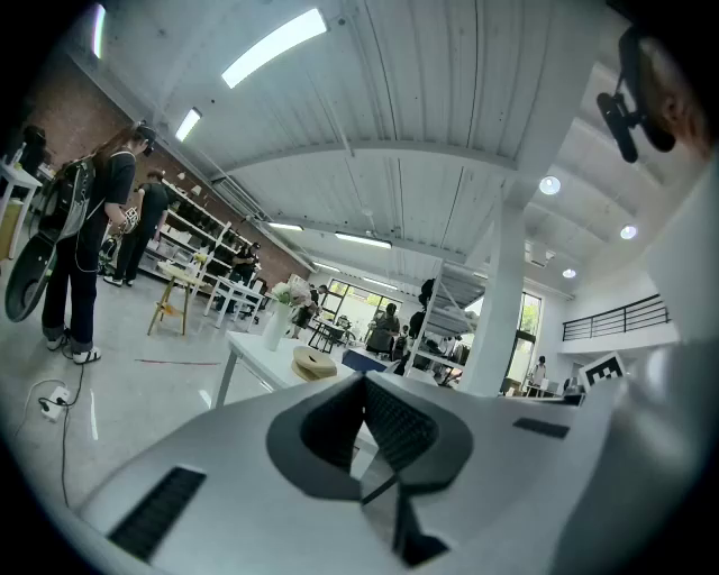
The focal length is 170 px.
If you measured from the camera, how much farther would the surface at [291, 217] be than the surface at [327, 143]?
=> 2.35 m
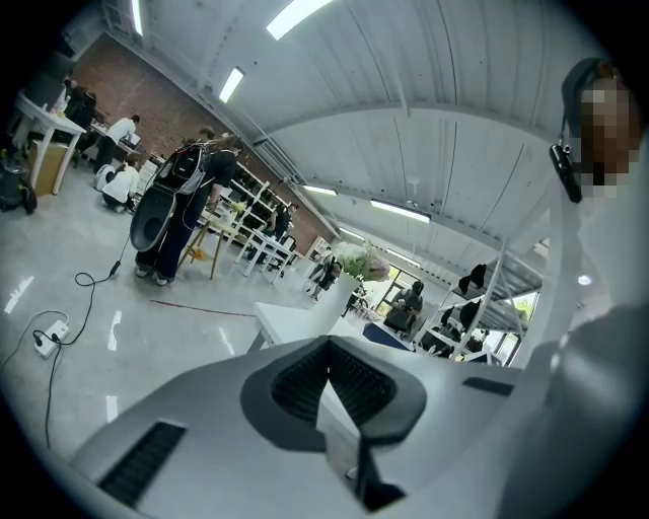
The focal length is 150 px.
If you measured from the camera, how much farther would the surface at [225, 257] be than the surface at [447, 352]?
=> 1.77 m
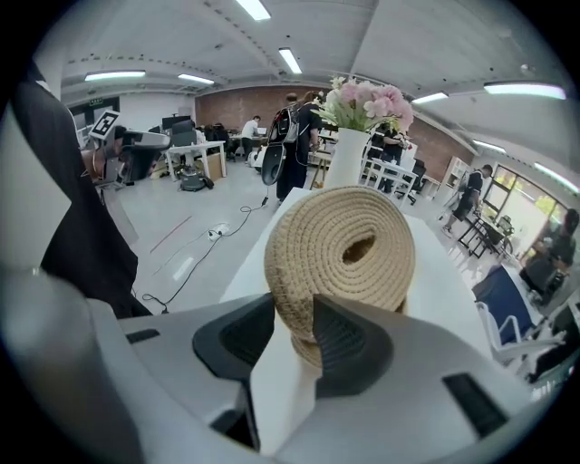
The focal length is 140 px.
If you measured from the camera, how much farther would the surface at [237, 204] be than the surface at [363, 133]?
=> 1.59 m
